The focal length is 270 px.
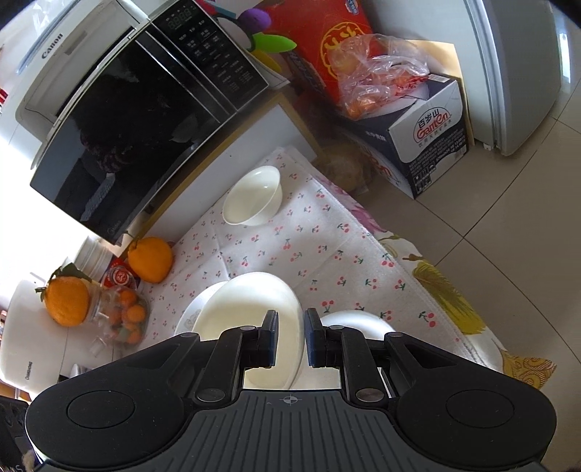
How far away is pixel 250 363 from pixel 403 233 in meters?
0.617

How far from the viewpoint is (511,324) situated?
15.32 inches

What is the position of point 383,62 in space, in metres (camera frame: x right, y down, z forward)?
(0.191, -0.389, 0.439)

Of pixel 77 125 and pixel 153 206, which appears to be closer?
pixel 77 125

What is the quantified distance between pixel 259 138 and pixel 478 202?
1.757 feet

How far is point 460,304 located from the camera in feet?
0.724

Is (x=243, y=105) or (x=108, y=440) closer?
(x=108, y=440)

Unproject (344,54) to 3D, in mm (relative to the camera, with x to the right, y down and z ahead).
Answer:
(119, -437, 481)

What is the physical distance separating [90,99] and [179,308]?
0.404m

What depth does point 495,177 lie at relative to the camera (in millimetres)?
535

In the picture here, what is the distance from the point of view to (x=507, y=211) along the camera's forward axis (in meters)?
0.485

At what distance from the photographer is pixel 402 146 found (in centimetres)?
52.7

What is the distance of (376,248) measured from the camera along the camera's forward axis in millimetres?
293

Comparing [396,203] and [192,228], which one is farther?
[396,203]

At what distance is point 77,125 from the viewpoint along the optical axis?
0.317 meters

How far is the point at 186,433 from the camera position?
0.141 ft

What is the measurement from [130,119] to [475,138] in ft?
2.823
